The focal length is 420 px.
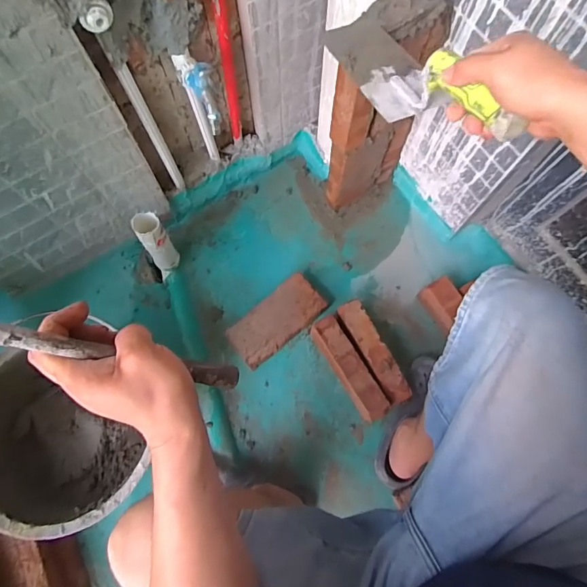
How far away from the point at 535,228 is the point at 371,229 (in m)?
0.343

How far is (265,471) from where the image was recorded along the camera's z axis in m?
0.854

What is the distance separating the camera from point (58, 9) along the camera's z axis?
0.489 metres

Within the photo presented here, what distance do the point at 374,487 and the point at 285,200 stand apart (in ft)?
2.180

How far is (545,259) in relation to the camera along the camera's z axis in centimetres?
83.7

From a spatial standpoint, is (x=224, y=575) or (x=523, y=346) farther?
(x=523, y=346)

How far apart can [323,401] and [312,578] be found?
1.473ft

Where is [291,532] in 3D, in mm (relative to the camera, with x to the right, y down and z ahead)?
(-3, 277, 487)

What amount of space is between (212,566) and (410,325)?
0.715m

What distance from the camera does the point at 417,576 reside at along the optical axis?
449 millimetres

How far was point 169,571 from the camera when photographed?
0.328m

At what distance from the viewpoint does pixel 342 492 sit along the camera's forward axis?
837mm

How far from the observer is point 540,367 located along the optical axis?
0.475 meters

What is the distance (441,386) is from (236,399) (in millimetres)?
457

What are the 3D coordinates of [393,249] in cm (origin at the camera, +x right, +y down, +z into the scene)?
(23.6, -10.3, 98.8)

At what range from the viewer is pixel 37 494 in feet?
2.333

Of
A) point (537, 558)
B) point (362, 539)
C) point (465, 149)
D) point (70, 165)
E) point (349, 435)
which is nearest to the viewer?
point (537, 558)

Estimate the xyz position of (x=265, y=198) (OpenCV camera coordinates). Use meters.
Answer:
(-0.067, -0.234, 1.029)

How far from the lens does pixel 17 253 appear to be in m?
0.772

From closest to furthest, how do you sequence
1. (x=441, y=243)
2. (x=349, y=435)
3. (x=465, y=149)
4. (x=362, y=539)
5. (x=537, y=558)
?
1. (x=537, y=558)
2. (x=362, y=539)
3. (x=465, y=149)
4. (x=349, y=435)
5. (x=441, y=243)

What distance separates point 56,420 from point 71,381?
1.745ft

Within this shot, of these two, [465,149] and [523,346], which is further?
[465,149]

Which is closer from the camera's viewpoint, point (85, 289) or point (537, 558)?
point (537, 558)
